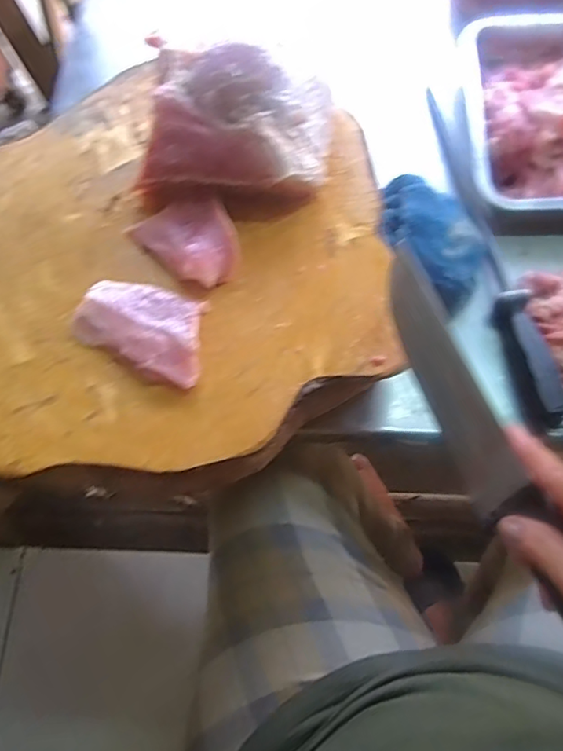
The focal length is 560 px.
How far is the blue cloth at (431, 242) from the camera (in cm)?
55.6
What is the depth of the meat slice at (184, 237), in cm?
46.6
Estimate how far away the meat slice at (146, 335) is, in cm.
44.2
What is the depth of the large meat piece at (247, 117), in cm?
47.6
